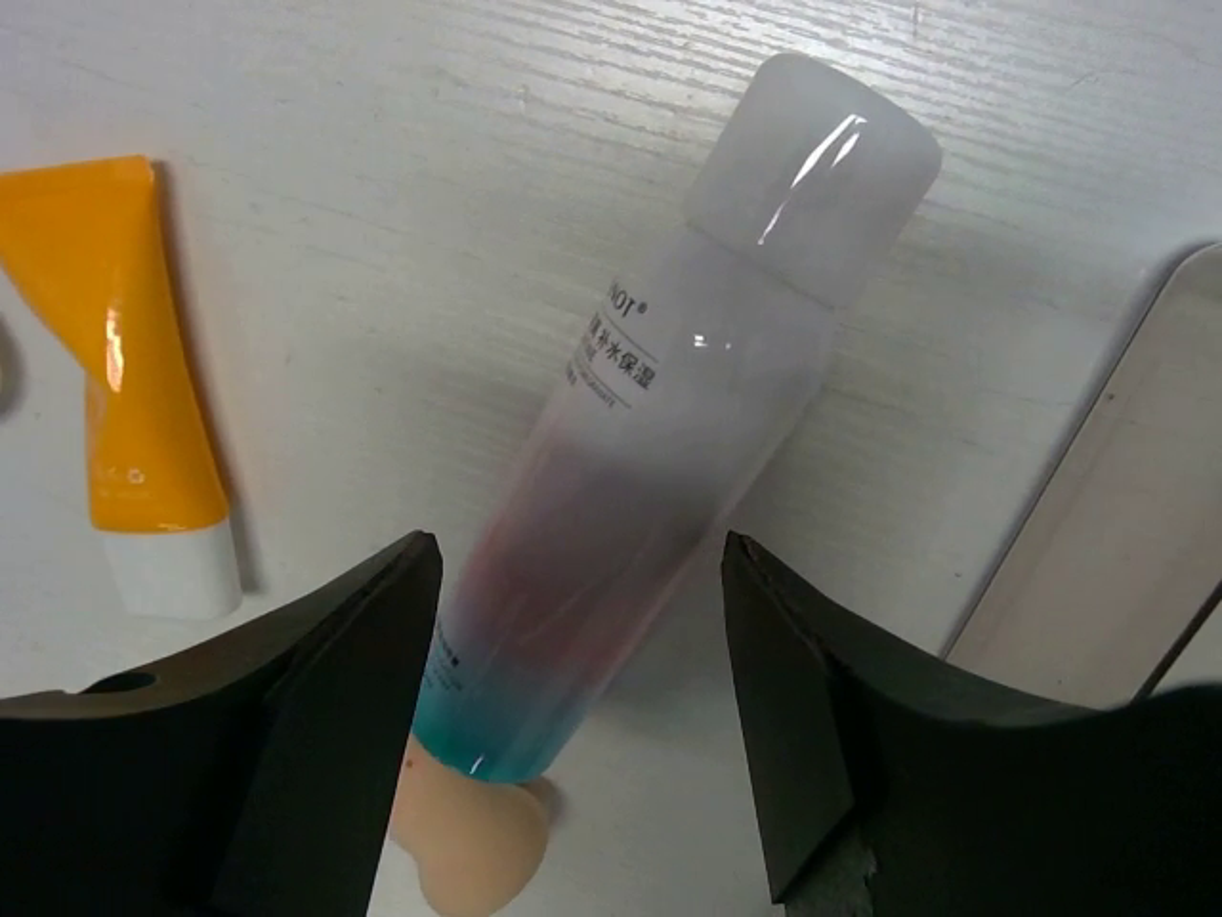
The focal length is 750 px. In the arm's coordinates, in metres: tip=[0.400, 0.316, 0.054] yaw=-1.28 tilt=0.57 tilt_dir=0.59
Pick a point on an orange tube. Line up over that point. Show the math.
Orange tube: at (83, 249)
Where the gripper would land: (580, 552)
Offset right in the image ≈ -0.117 m
Offset up in the image ≈ 0.055 m
Image right, in the arm's axes = (cos(yaw), sin(yaw)) = (cos(-1.28), sin(-1.28)) = (0.287, -0.958)
Image up, in the arm's axes = (-sin(yaw), cos(yaw)) = (0.958, 0.287)
Move = offset right × image right + offset up × image up = -0.117 × (0.287, -0.958) + 0.055 × (0.958, 0.287) = (0.019, 0.128) m
Goal = tip + move = (0.400, 0.316) + (0.019, 0.128) = (0.419, 0.444) m
Length of the move = √(0.019² + 0.128²) = 0.129 m
Lined up before moving (within 0.02 m)? 0.129 ≥ 0.02, so no
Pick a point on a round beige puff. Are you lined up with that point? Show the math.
Round beige puff: at (472, 835)
Where the gripper would land: (580, 552)
Offset right in the image ≈ -0.032 m
Offset up in the image ≈ -0.094 m
Image right, in the arm's axes = (cos(yaw), sin(yaw)) = (cos(-1.28), sin(-1.28)) = (0.287, -0.958)
Image up, in the arm's axes = (-sin(yaw), cos(yaw)) = (0.958, 0.287)
Move = offset right × image right + offset up × image up = -0.032 × (0.287, -0.958) + (-0.094) × (0.958, 0.287) = (-0.099, 0.004) m
Goal = tip + move = (0.400, 0.316) + (-0.099, 0.004) = (0.301, 0.320) m
Length of the move = √((-0.099)² + 0.004²) = 0.099 m
Lined up (within 0.02 m)? 0.099 ≥ 0.02, so no
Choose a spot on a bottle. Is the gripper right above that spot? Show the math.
Bottle: at (694, 371)
Where the gripper would land: (580, 552)
Offset right in the image ≈ 0.022 m
Offset up in the image ≈ 0.039 m
Image right, in the arm's axes = (cos(yaw), sin(yaw)) = (cos(-1.28), sin(-1.28)) = (0.287, -0.958)
Image up, in the arm's axes = (-sin(yaw), cos(yaw)) = (0.958, 0.287)
Move = offset right × image right + offset up × image up = 0.022 × (0.287, -0.958) + 0.039 × (0.958, 0.287) = (0.044, -0.010) m
Goal = tip + move = (0.400, 0.316) + (0.044, -0.010) = (0.444, 0.306) m
Length of the move = √(0.044² + (-0.010)²) = 0.045 m
Lined up (within 0.02 m)? 0.045 ≥ 0.02, so no
